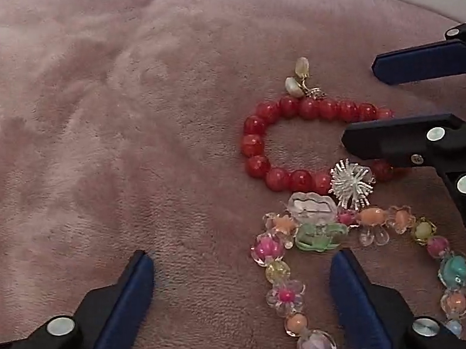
So the gripper opens to 3 cm. Is the silver starburst charm narrow enough for it? Answer yes or no.

Yes.

Which way sideways should the silver starburst charm move so that it sits halfway across the photo horizontally?

Left.

